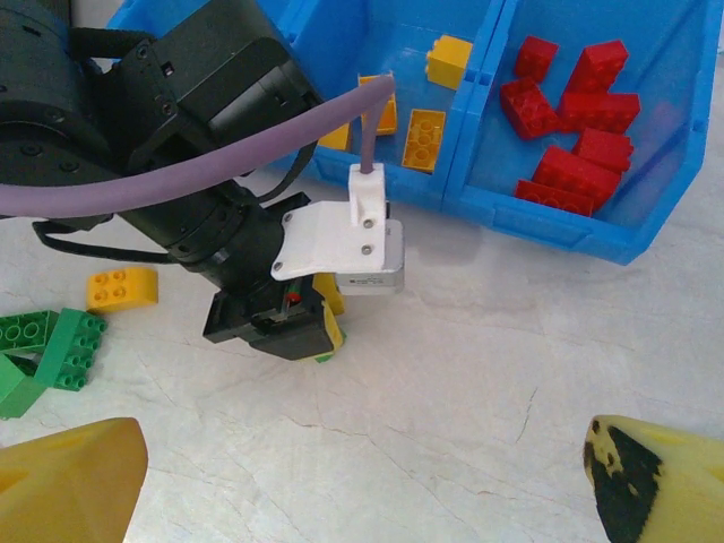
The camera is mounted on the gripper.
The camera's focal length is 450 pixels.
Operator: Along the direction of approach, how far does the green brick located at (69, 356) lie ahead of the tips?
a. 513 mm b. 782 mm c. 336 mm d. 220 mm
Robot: d
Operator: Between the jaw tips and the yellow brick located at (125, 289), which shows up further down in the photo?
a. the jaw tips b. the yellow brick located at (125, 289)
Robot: a
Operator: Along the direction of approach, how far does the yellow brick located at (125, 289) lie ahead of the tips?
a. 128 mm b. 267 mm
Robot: b
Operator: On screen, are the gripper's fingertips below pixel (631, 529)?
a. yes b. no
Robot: b
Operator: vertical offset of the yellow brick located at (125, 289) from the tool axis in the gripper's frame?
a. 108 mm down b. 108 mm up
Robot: a
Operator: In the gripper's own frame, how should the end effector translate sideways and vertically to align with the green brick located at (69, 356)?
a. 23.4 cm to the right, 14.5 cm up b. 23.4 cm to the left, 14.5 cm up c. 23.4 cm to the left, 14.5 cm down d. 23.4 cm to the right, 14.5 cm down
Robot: c
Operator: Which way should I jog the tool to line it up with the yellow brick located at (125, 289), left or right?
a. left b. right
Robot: a
